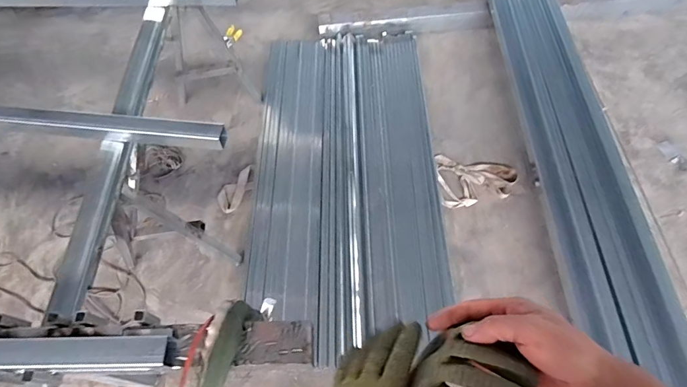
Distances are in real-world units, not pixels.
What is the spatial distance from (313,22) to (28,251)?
1708 mm

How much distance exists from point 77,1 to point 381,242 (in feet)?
6.12

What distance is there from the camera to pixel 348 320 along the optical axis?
1.47 meters

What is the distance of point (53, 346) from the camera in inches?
27.93

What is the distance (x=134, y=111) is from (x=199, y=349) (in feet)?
2.34

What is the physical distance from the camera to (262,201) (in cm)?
174.8

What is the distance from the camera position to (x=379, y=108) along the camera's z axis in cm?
197.7

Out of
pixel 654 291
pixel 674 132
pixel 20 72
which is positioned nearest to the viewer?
pixel 654 291

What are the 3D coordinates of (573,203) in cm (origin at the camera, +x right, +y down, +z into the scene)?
(86.2, 3.7, 154.1)

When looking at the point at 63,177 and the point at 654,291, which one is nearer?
the point at 654,291

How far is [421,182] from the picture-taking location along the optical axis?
1.75 m

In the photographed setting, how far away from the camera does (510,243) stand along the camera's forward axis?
1.57 meters

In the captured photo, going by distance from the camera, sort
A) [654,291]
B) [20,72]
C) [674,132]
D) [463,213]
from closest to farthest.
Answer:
[654,291], [463,213], [674,132], [20,72]

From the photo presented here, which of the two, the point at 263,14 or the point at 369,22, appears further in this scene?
the point at 263,14

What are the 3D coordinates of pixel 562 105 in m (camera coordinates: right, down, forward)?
(0.929, -0.373, 1.757)

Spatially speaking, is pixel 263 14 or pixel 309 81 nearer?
pixel 309 81

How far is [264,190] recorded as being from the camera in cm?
177.6

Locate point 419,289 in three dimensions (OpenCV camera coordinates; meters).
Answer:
(0.284, 0.361, 1.509)

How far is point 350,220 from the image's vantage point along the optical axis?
167.4 centimetres

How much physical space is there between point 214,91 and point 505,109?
1.43m

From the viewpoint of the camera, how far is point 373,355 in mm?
444

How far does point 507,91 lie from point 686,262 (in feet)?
3.30

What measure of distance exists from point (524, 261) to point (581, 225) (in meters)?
0.23
